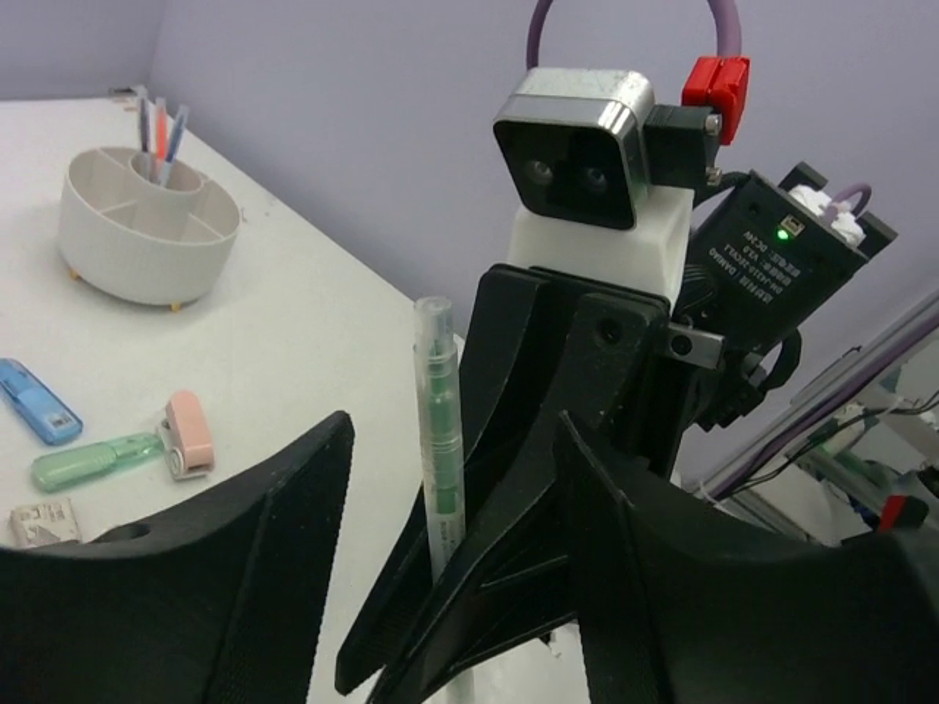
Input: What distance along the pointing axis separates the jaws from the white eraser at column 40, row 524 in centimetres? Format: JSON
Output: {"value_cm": 8.2}
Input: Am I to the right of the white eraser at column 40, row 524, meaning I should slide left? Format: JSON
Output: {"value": true}
